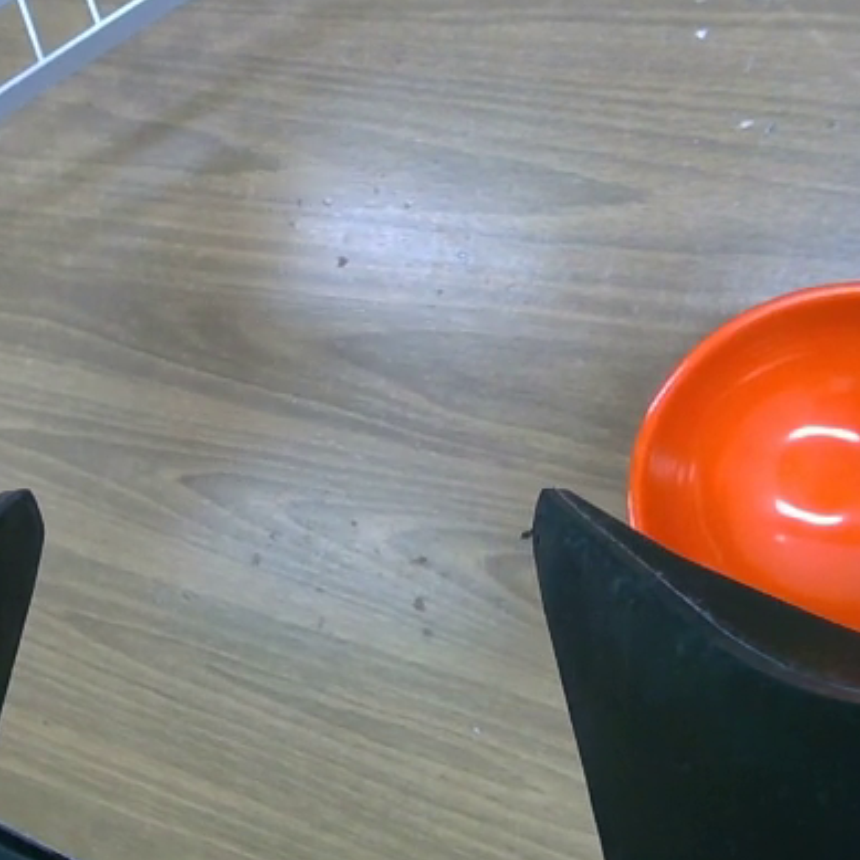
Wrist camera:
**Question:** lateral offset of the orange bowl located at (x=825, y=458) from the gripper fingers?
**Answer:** Roughly 15.4 cm right for the orange bowl located at (x=825, y=458).

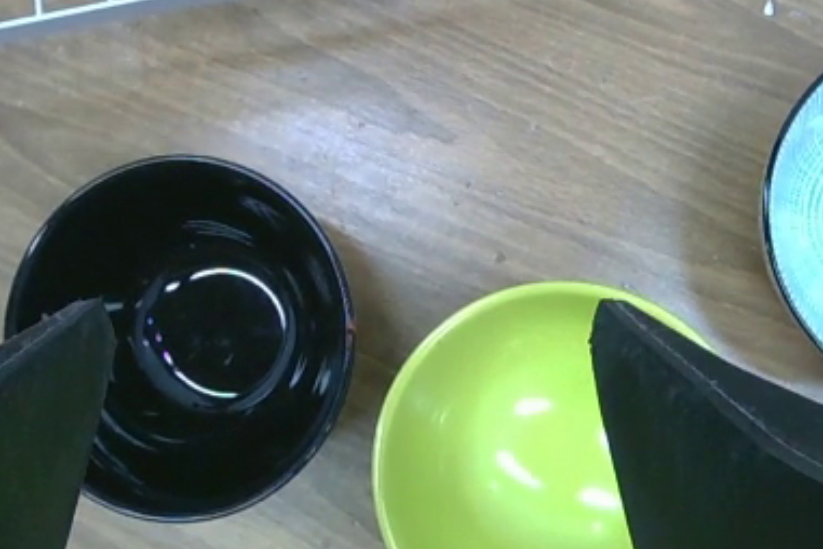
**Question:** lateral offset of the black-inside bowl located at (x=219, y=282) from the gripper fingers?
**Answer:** Roughly 5.3 cm left for the black-inside bowl located at (x=219, y=282).

